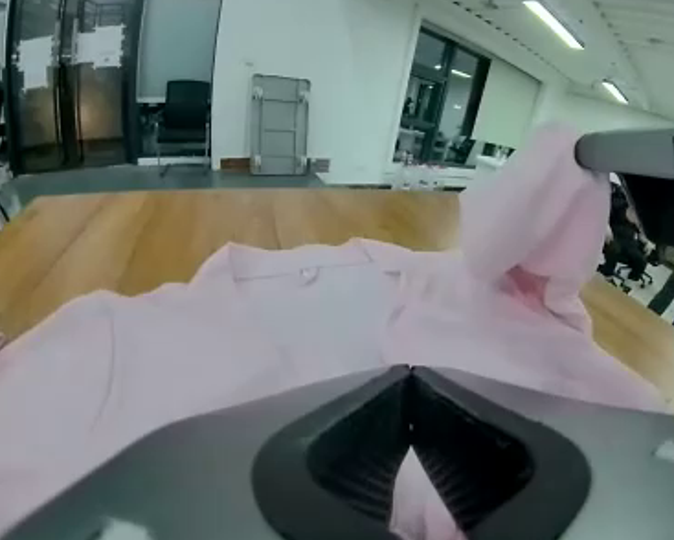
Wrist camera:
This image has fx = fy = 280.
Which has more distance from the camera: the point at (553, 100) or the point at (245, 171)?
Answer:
point at (553, 100)
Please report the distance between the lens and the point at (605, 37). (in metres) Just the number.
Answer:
1.54
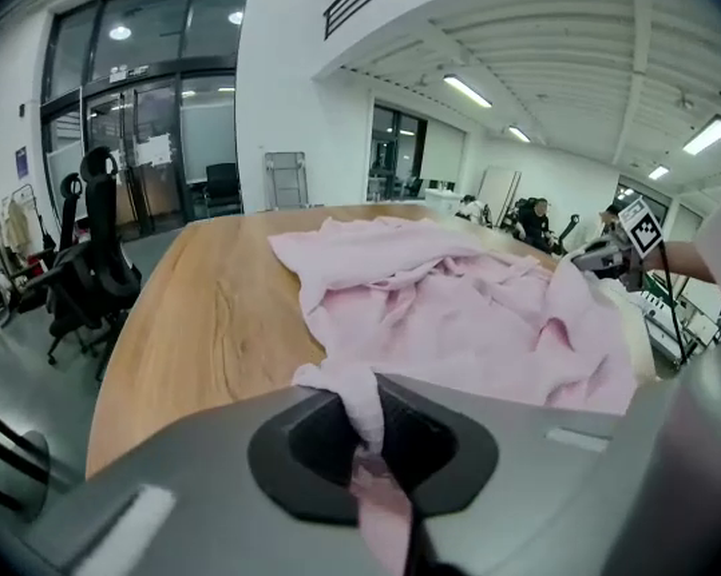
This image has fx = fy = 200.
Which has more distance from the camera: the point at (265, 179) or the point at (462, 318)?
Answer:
point at (265, 179)
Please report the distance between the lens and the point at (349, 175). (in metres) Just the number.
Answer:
3.56
